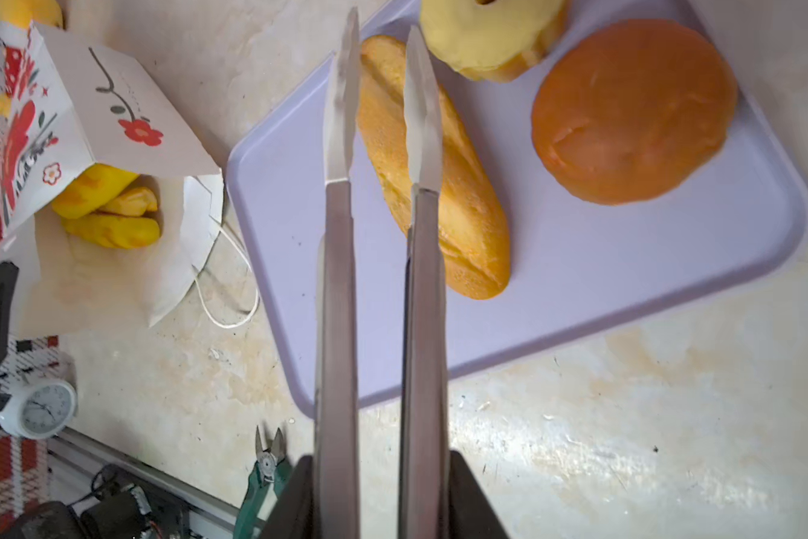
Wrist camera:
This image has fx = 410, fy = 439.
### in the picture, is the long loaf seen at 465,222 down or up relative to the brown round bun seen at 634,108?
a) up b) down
b)

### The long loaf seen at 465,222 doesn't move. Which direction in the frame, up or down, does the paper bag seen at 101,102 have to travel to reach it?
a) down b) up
a)

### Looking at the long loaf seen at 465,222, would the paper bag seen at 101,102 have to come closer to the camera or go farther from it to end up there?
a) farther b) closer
b)

